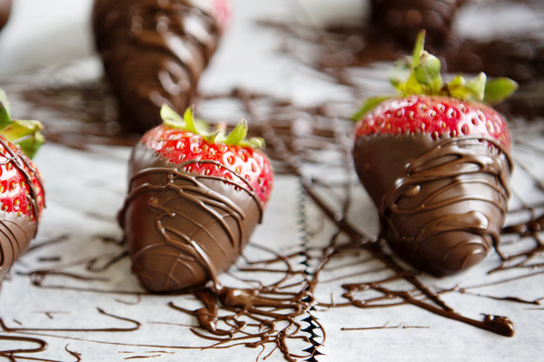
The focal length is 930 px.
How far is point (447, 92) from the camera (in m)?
0.211
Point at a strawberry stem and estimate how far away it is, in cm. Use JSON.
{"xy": [434, 85], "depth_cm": 21.0}
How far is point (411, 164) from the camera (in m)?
0.202
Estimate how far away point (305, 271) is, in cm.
21.2
